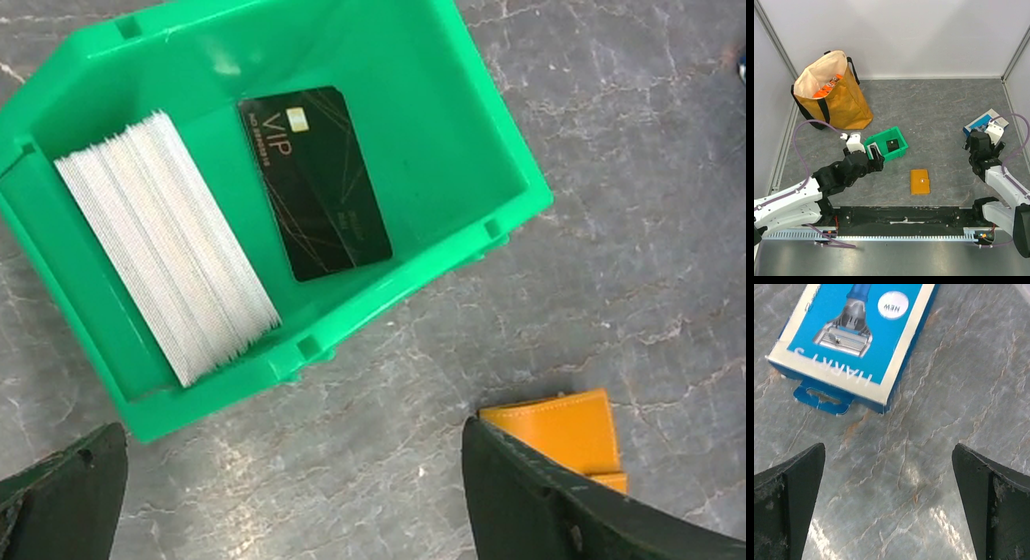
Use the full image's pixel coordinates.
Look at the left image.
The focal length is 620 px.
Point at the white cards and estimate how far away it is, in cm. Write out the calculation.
Pixel: (166, 242)
Edge pixels: (121, 274), (222, 215)
Apparent size = sqrt((222 - 121)^2 + (274 - 215)^2) = 117 px
Actual size: about 4.1 cm
Distance from the camera = focal length * actual size / apparent size = 620 * 4.1 / 117 = 21.7 cm
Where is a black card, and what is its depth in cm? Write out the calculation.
Pixel: (312, 181)
Edge pixels: (287, 93), (344, 270)
Apparent size = sqrt((344 - 287)^2 + (270 - 93)^2) = 186 px
Actual size: about 8.7 cm
Distance from the camera = focal length * actual size / apparent size = 620 * 8.7 / 186 = 29.0 cm
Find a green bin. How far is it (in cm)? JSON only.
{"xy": [481, 155], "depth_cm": 24.6}
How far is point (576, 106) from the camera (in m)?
0.364
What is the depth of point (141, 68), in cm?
20.5
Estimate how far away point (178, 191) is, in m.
0.209
